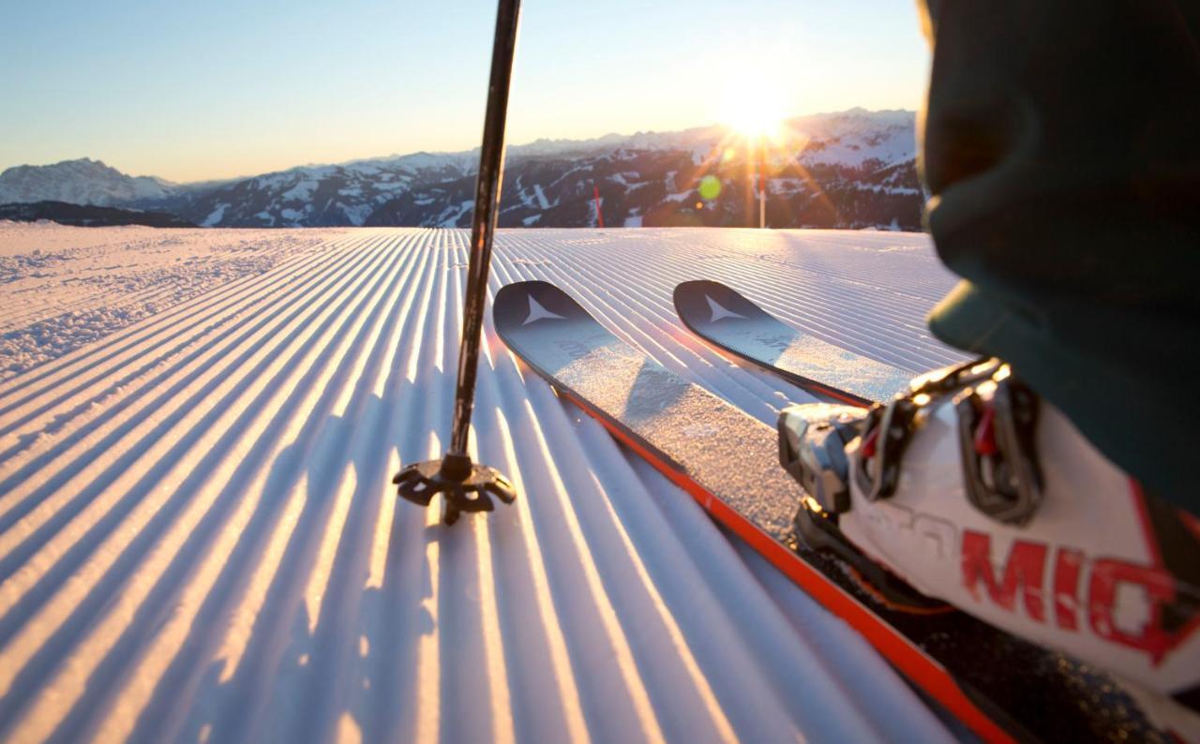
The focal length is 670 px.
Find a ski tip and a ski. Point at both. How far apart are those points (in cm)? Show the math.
Ski tip: at (532, 306), depth ~ 89.0 cm
Ski: at (783, 347), depth ~ 79.9 cm
Difference in the image plane ~ 31.3 cm
Depth difference = 89.0 - 79.9 = 9.1 cm
Straight-line distance = sqrt(difference in the image plane**2 + depth difference**2) = sqrt(31.3**2 + 9.1**2) = 32.6 cm
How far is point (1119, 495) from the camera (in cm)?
27.3
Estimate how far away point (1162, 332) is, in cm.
26.2
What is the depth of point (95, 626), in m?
0.375
